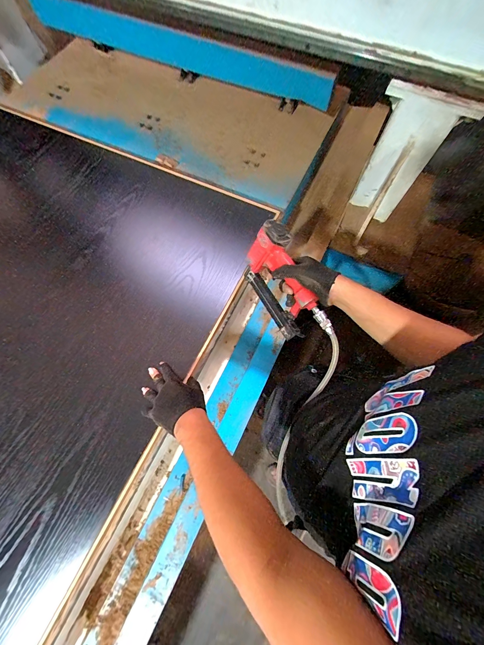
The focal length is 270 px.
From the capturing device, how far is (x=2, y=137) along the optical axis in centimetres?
92.9

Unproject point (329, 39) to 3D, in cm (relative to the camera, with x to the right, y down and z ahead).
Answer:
(18.4, -59.9, 56.6)

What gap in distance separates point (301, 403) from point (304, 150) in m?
0.928

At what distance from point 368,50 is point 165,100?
88.5 centimetres

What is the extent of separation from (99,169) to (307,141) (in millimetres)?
723

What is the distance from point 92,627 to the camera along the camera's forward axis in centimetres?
61.7

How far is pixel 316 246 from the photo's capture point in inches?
37.96

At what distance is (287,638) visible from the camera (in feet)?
0.738

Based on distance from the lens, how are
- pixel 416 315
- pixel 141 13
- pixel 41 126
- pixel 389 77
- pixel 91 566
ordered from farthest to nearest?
pixel 41 126 > pixel 141 13 > pixel 389 77 > pixel 91 566 > pixel 416 315

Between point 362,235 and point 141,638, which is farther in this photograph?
point 362,235

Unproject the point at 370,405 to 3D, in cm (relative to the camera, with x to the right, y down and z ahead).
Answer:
(16.4, 10.6, 34.2)

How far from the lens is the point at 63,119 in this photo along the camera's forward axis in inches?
38.31

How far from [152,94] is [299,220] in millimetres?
838

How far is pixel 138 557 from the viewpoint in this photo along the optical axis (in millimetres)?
659

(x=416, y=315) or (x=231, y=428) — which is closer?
(x=416, y=315)

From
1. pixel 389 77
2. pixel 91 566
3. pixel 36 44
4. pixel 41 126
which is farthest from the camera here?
pixel 36 44

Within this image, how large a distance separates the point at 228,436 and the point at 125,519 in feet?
1.095

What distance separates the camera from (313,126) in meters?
0.938

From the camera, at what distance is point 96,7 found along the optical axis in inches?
34.38

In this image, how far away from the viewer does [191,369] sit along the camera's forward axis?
2.131 ft

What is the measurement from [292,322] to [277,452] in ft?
0.990

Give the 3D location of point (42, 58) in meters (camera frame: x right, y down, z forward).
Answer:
(-0.880, -1.168, 1.184)
